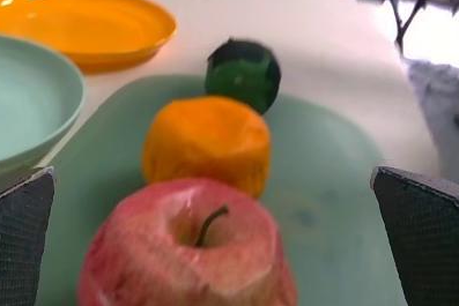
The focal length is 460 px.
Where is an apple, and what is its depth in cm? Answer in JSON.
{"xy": [186, 291], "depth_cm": 12.8}
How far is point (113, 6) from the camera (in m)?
0.52
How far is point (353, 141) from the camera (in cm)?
34.2
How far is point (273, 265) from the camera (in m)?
0.14
